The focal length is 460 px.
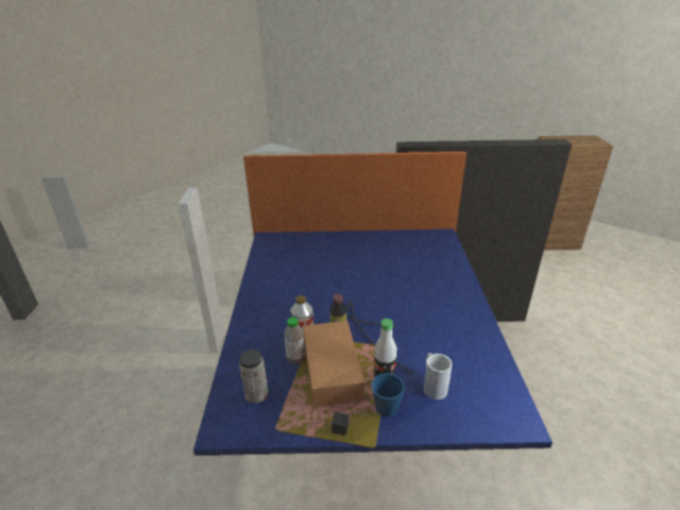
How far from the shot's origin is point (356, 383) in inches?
48.72

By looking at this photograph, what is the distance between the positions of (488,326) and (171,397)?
1.704m

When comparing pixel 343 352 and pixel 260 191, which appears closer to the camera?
pixel 343 352

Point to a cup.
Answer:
(387, 389)

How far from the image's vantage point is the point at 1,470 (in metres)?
2.068

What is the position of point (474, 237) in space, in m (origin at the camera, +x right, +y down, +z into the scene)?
(0.745, -0.097, 2.550)

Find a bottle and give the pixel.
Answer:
(294, 342)

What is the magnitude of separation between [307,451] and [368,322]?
1.649ft

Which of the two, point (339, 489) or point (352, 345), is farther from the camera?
point (339, 489)

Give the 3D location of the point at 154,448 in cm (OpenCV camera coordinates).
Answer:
(-86.7, 90.7, 215.1)

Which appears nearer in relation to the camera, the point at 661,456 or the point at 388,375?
the point at 388,375

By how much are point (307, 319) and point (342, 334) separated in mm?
123

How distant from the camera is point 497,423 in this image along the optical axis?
1.214 metres

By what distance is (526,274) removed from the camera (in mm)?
2690

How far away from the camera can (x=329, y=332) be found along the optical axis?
1.411m

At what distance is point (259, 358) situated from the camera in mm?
1216

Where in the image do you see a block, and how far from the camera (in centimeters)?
[340, 424], 116.9 centimeters

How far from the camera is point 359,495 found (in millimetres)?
1950

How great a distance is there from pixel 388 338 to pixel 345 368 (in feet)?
0.529

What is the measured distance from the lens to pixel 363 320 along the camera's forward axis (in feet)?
5.160
